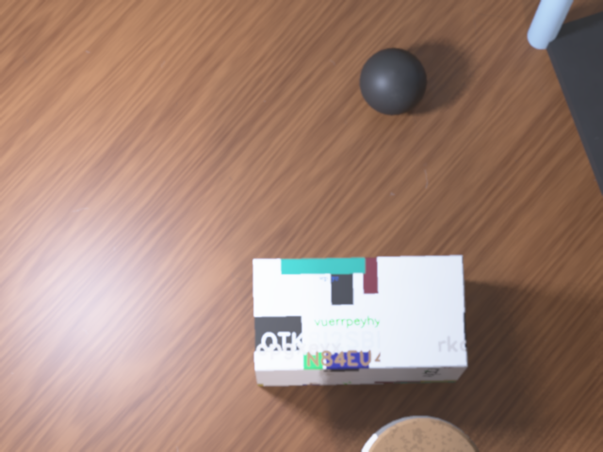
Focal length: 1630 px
**Question:** longest dimension the box
A: 7.6 centimeters B: 19.4 centimeters C: 12.2 centimeters
**Answer:** C

**Question:** What's the ball's width?
A: 2.4 centimeters B: 4.2 centimeters C: 7.3 centimeters
**Answer:** B

**Question:** What's the depth of the ball in this frame?
A: 280.3 centimeters B: 466.6 centimeters C: 168.4 centimeters D: 101.2 centimeters
**Answer:** D

**Question:** Could you work out the distance between the box at <359, 320> and the ball at <393, 81>?
A: 16.0 centimeters B: 31.1 centimeters
**Answer:** A

**Question:** Along the viewing direction, how far away is the box?
A: 58.1 centimeters B: 154.4 centimeters C: 35.7 centimeters D: 94.7 centimeters
**Answer:** D

